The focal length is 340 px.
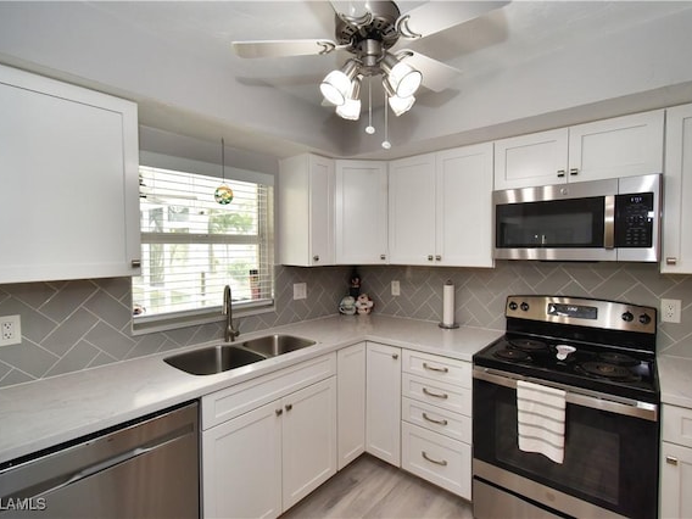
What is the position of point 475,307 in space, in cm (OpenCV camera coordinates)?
(94, 35, 247)

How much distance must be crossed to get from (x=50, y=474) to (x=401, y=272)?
7.67 feet

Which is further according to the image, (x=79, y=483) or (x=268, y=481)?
(x=268, y=481)

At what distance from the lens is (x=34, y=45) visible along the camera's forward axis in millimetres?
1245

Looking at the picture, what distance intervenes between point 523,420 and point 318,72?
207cm

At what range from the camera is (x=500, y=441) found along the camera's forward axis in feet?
5.83

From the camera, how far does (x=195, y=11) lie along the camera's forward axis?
1393mm

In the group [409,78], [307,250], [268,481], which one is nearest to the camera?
[409,78]

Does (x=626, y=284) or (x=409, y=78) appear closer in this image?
(x=409, y=78)

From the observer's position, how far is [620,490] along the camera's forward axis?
1.45 meters

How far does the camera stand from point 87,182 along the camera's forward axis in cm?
141

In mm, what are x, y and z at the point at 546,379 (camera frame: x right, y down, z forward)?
(954, 571, 1616)

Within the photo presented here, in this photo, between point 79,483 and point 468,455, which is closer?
point 79,483

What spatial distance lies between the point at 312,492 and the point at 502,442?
117cm

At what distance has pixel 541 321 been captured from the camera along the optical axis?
214 cm

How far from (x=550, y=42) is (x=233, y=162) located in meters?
1.88

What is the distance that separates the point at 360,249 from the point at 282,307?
736 millimetres

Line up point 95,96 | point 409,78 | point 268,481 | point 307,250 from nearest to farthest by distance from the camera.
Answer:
point 409,78
point 95,96
point 268,481
point 307,250

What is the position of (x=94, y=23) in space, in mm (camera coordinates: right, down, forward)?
(-995, -934, 1379)

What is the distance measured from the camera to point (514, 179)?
2.00 m

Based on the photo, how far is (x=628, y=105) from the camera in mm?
1576

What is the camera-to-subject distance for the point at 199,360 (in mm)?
2055

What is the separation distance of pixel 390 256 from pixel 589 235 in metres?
1.25
